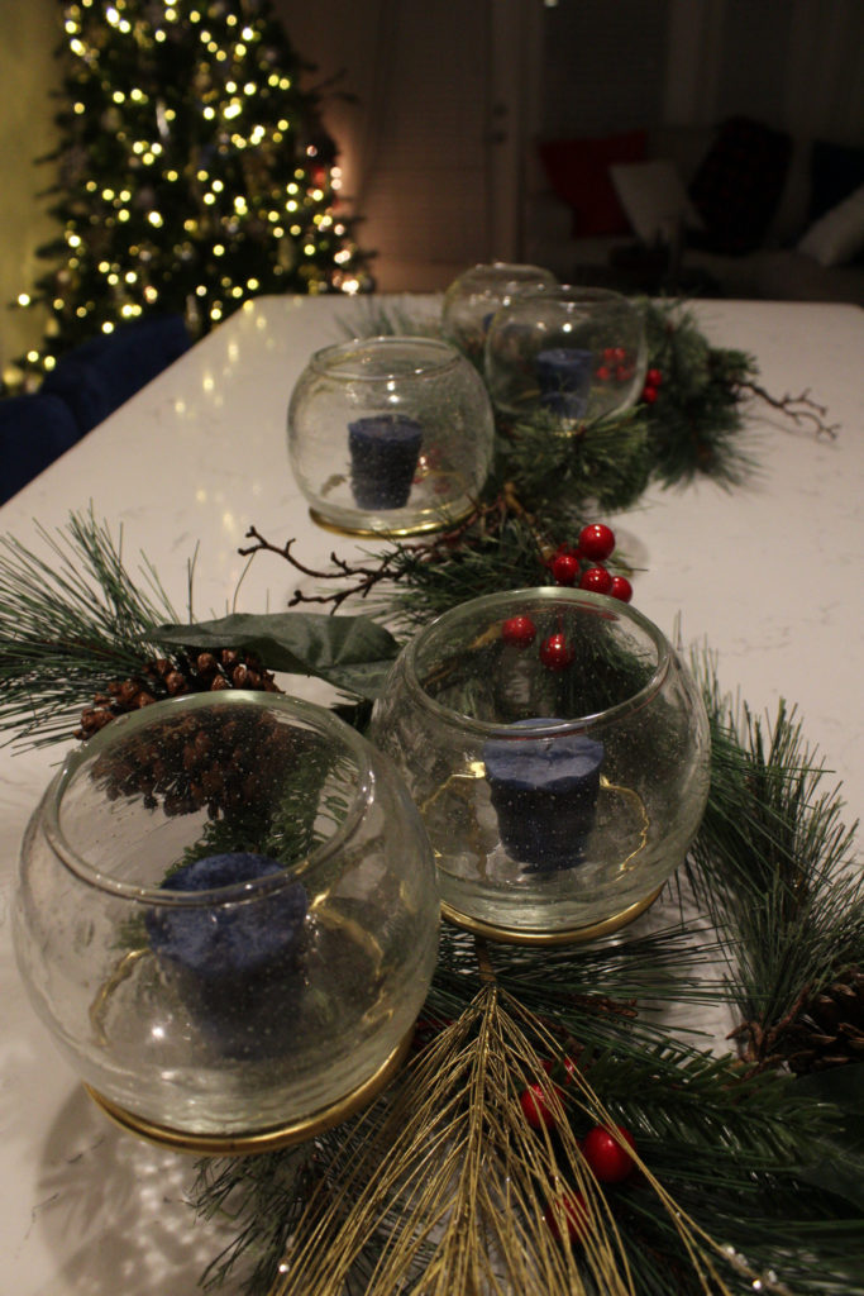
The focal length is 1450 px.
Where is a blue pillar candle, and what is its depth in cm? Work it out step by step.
Pixel: (232, 951)
Edges: (222, 857), (246, 1051)
Apparent span = sqrt((246 - 222)**2 + (1051 - 857)**2) = 195 px
True span ~ 6.9 cm
Distance = focal length * true span / apparent span = 1450 * 6.9 / 195 = 51.3 cm
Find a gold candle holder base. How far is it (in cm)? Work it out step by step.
Pixel: (258, 1135)
Edges: (120, 1128), (400, 1066)
Apparent span = sqrt((400 - 120)**2 + (1128 - 1066)**2) = 287 px
True span ~ 10.6 cm
Distance = focal length * true span / apparent span = 1450 * 10.6 / 287 = 53.6 cm
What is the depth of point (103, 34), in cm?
292.9
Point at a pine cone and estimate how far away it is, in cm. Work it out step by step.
Pixel: (205, 763)
Edges: (94, 776), (309, 748)
Apparent span = sqrt((309 - 94)**2 + (776 - 748)**2) = 217 px
True span ~ 8.8 cm
Distance = focal length * true span / apparent span = 1450 * 8.8 / 217 = 58.8 cm
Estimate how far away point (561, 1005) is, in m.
0.608
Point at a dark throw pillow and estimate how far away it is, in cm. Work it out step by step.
Pixel: (740, 184)
Edges: (720, 252), (759, 122)
Apparent span = sqrt((759 - 720)**2 + (252 - 122)**2) = 136 px
True span ~ 38.1 cm
Distance = focal length * true span / apparent span = 1450 * 38.1 / 136 = 406.2 cm
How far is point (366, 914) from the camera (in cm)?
53.1
